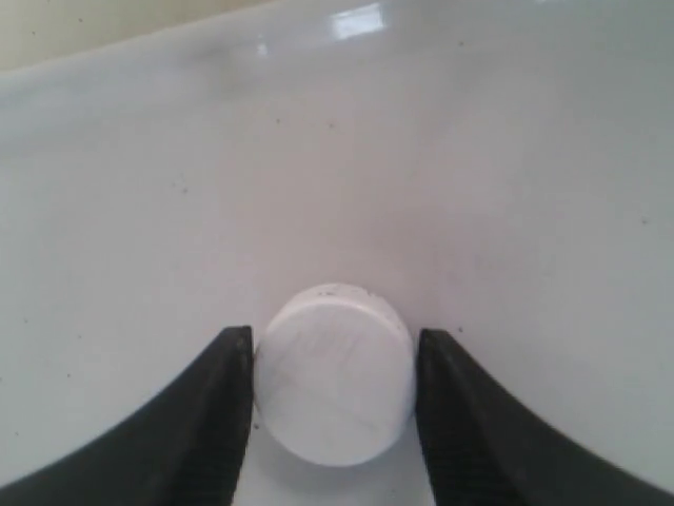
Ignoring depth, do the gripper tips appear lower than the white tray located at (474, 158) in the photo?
Yes.
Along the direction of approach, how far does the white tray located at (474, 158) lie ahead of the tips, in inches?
Around 1.0 inches.
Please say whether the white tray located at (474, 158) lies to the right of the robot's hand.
Yes.
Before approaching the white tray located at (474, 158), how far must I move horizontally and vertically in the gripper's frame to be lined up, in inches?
Right by 1.3 inches, then up by 1.7 inches.
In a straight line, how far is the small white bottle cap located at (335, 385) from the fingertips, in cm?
Around 1.4 centimetres.
